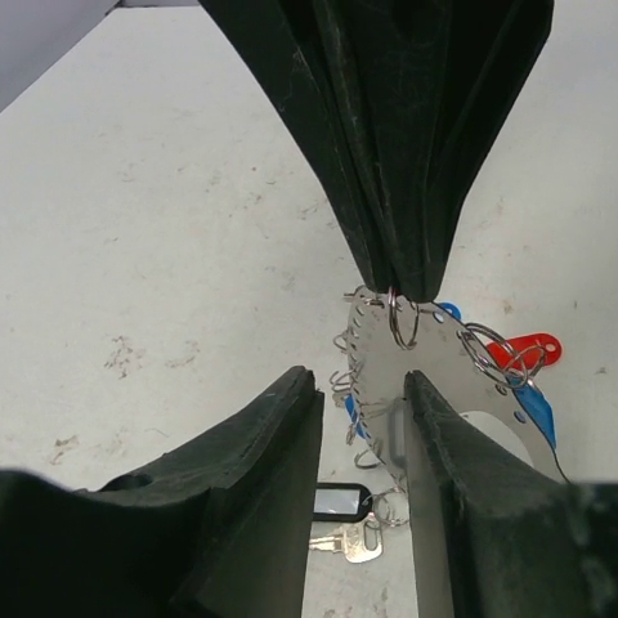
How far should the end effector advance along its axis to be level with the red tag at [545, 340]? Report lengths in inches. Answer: 4.8 inches.
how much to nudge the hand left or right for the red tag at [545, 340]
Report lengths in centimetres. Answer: Right: 10.5 centimetres.
